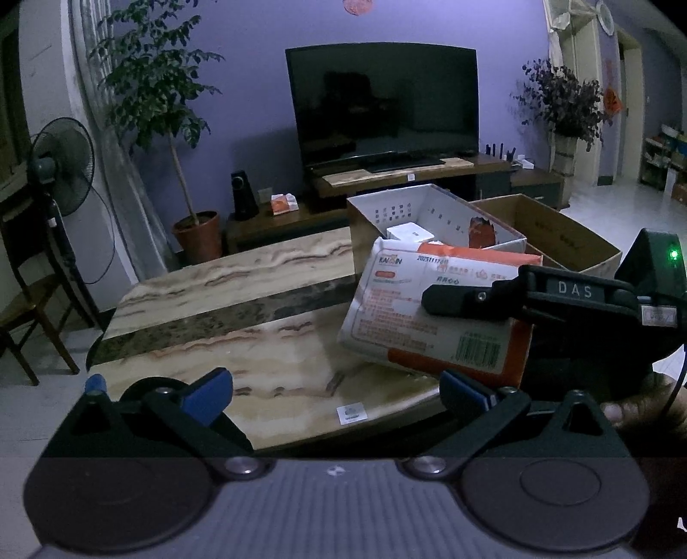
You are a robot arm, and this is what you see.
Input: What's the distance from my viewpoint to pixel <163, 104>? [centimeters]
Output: about 106.0 centimeters
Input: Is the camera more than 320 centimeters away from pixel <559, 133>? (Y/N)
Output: N
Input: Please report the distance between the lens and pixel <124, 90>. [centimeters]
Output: about 102.8 centimeters
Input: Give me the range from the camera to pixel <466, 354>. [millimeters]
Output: about 192 millimeters
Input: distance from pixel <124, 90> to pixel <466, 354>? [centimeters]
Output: about 172.0 centimeters
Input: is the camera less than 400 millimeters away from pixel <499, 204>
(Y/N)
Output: N
